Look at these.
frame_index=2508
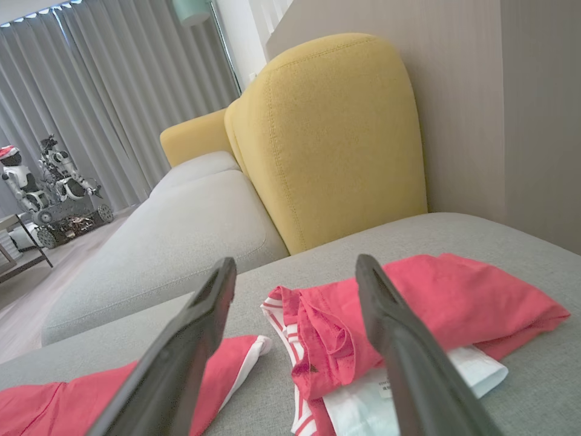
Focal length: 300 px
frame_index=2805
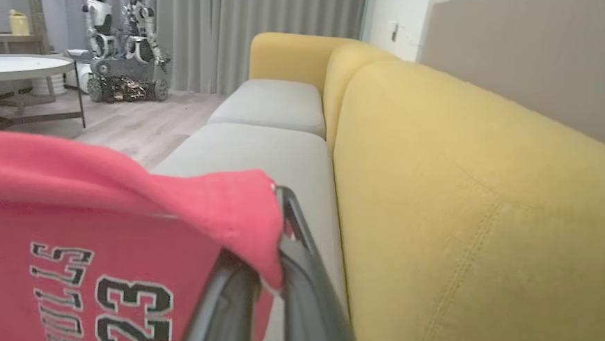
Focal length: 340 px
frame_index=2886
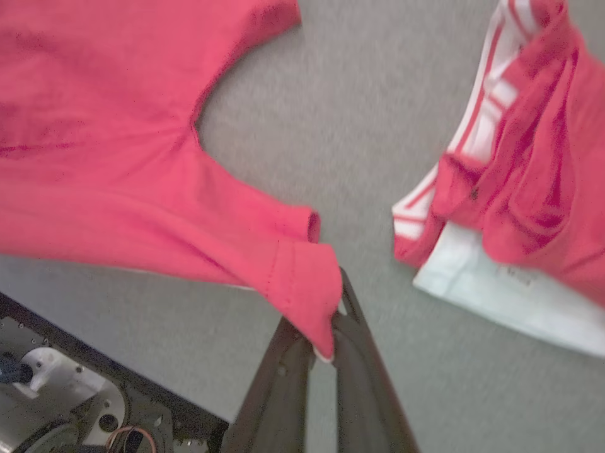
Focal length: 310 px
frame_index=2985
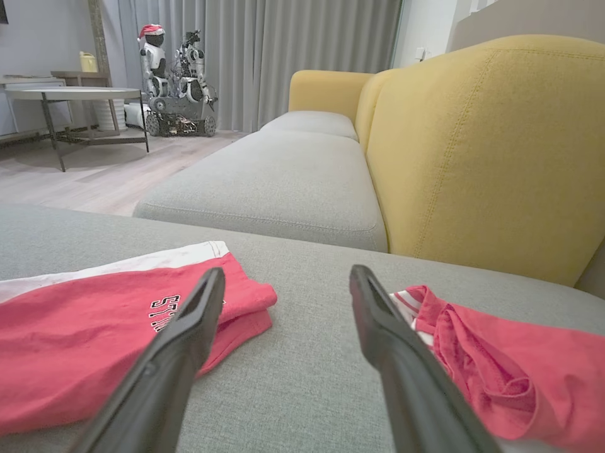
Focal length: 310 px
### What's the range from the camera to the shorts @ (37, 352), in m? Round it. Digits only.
0.20

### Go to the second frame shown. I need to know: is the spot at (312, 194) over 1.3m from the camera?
No.

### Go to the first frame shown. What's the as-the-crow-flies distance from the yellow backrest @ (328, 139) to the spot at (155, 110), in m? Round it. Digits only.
3.50

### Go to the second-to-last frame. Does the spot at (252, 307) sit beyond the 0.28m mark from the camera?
No.

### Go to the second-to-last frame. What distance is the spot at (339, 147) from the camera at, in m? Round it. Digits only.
0.20

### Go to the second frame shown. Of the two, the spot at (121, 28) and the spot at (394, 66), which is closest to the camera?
spot at (394, 66)

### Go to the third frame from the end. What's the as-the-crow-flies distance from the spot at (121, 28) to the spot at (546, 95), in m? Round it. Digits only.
3.39

